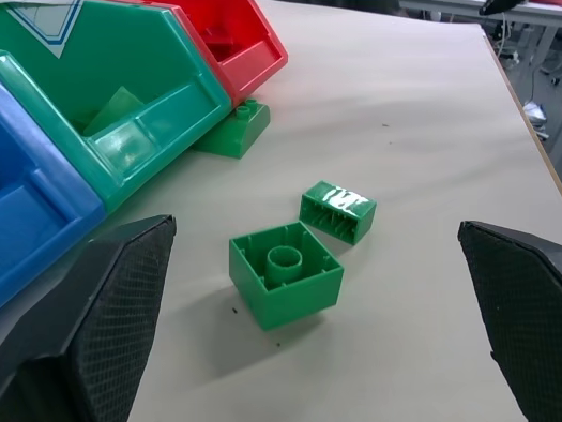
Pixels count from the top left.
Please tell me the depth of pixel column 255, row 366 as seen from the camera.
~5.8 in
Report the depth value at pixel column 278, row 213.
~8.7 in
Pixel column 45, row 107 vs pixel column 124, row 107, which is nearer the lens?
pixel column 45, row 107
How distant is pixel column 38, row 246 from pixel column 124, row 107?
~4.2 in
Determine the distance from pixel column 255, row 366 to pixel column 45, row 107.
~4.8 in
